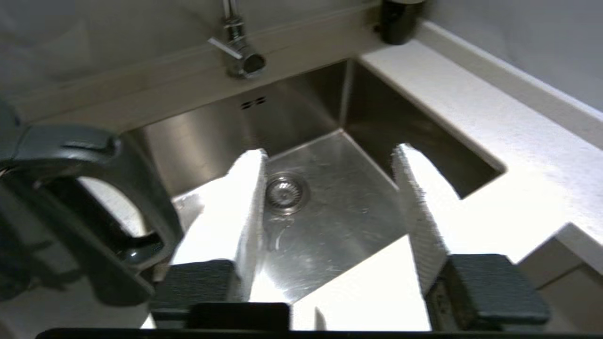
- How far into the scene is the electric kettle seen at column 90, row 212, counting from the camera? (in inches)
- 9.0 inches
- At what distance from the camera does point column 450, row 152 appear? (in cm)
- 54.2 centimetres
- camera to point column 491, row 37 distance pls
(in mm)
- 572 millimetres
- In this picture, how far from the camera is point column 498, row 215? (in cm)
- 40.5 centimetres
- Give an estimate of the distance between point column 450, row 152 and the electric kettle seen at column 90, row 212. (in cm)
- 53.0 centimetres
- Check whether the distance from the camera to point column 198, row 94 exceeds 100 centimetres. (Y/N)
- N
